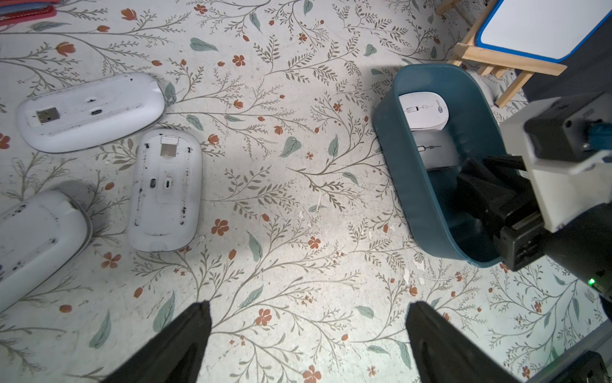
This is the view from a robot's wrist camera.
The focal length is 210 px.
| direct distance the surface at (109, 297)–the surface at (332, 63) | 14.4 in |
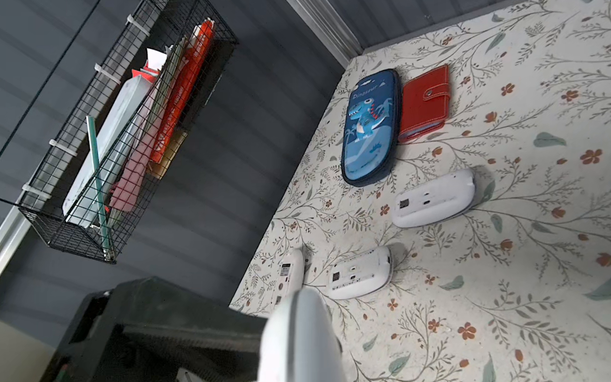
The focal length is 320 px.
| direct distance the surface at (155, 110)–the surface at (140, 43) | 7.4 in |
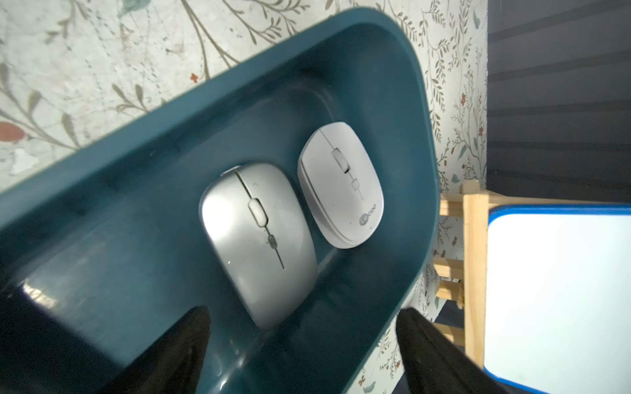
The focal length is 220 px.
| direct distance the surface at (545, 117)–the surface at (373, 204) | 14.1 in |
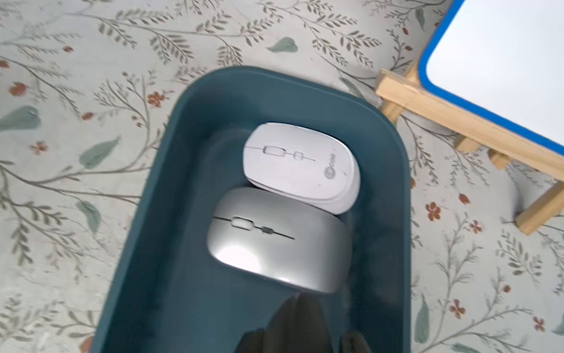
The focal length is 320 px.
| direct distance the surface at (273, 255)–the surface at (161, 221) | 3.0 in |
